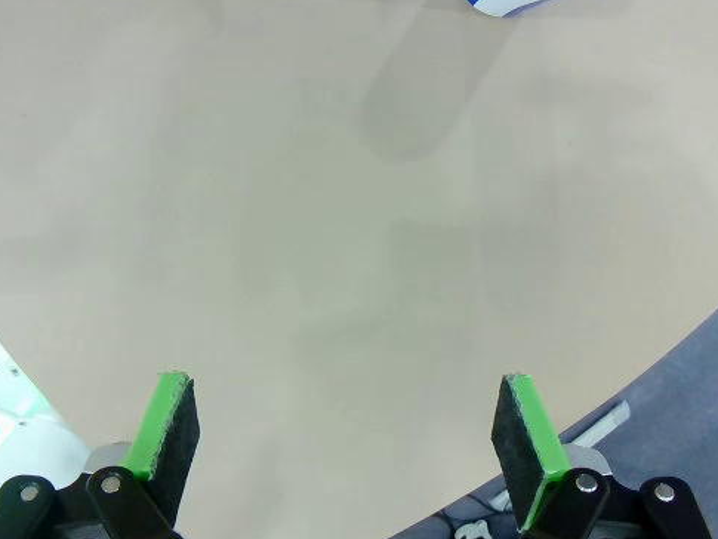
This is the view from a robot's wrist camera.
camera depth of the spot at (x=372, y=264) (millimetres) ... 324
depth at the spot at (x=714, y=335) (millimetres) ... 1378
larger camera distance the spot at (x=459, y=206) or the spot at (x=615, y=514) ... spot at (x=459, y=206)
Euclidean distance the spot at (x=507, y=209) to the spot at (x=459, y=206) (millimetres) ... 31
